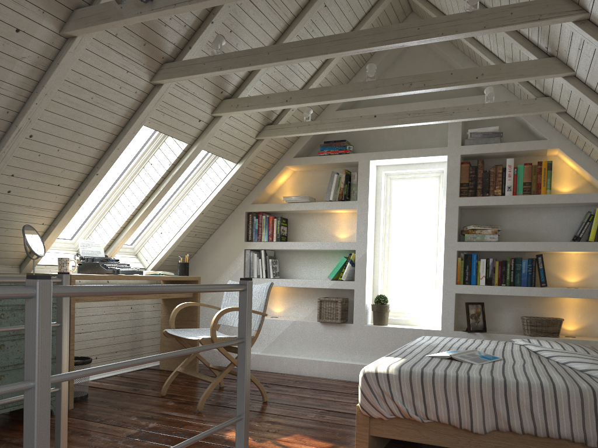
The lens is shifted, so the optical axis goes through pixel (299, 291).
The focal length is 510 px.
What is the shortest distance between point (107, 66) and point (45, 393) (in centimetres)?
214

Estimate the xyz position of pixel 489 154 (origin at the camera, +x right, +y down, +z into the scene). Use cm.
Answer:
(141, -101, 381)

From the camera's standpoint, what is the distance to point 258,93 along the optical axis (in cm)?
352

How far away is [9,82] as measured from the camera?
2.30 m

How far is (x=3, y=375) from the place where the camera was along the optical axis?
2.62 metres

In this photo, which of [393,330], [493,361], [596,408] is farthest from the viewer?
[393,330]

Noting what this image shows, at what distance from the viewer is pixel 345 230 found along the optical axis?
441 centimetres

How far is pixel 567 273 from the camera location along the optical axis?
373 cm

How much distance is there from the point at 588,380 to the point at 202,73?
7.59 feet

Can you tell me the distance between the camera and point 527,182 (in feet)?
12.1

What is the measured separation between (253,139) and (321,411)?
2101mm

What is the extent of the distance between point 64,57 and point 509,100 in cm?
293

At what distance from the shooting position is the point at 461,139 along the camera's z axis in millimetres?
3839

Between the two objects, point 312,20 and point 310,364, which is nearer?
point 312,20

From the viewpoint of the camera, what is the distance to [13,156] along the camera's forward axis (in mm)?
2621

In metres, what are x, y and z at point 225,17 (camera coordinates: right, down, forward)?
(-0.40, -1.46, 2.75)

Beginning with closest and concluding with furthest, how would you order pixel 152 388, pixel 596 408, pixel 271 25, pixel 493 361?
pixel 596 408, pixel 493 361, pixel 271 25, pixel 152 388

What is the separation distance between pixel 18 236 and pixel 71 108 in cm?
94

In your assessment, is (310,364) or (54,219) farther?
(310,364)

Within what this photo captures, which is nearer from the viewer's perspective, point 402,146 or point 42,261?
point 42,261

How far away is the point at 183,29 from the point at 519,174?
8.15 ft

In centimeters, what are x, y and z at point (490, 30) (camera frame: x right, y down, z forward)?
(79, -108, 213)

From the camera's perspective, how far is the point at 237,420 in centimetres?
162
